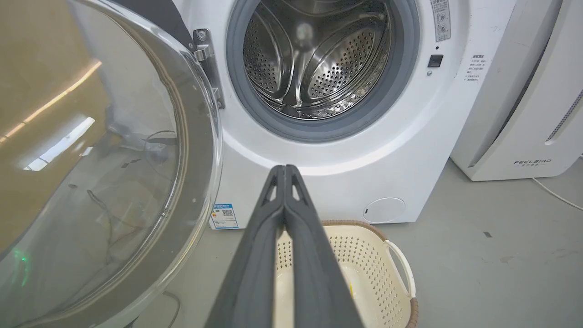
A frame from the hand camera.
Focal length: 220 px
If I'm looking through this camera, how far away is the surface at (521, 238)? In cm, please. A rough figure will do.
61 centimeters
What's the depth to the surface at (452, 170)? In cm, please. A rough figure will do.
87 centimeters
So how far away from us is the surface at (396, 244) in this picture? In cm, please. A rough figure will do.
63 centimeters
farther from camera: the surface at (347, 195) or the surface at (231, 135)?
the surface at (347, 195)
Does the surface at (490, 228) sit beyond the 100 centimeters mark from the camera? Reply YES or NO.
NO
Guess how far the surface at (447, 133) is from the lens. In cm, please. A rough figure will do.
46 centimeters
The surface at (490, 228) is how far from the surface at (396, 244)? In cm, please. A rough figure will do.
32 centimeters
